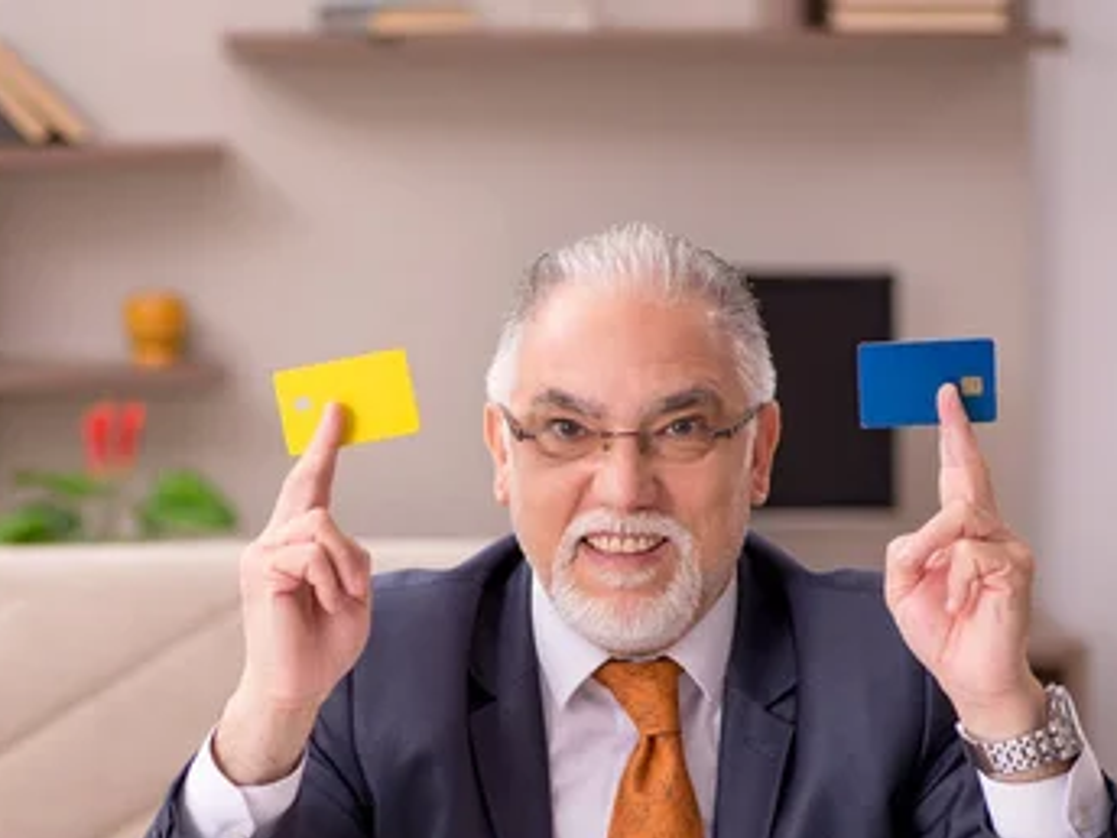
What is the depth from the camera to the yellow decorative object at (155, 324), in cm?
545.7
